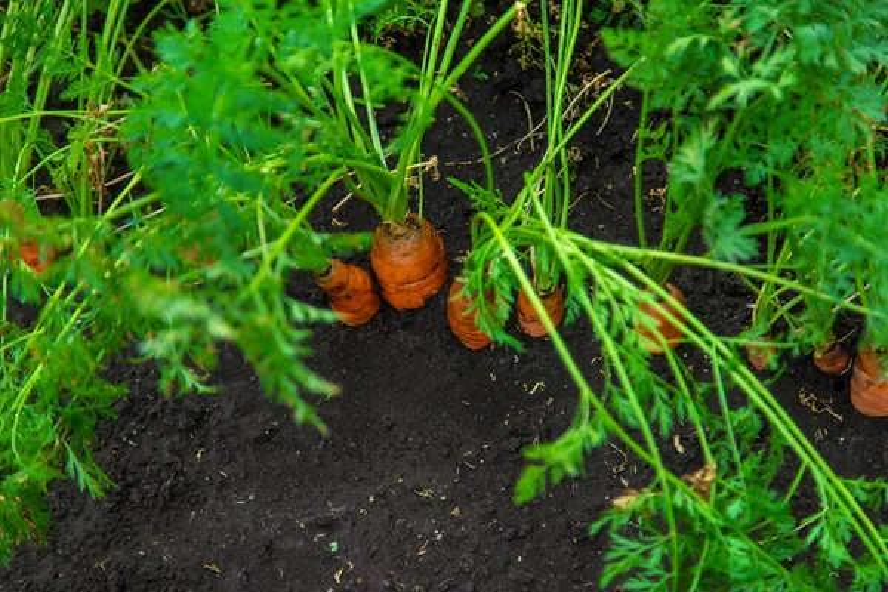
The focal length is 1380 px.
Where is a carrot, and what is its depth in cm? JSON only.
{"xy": [409, 262], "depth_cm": 79.6}
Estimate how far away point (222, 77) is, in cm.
59.3
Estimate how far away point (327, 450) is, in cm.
81.3
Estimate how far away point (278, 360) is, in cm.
55.2
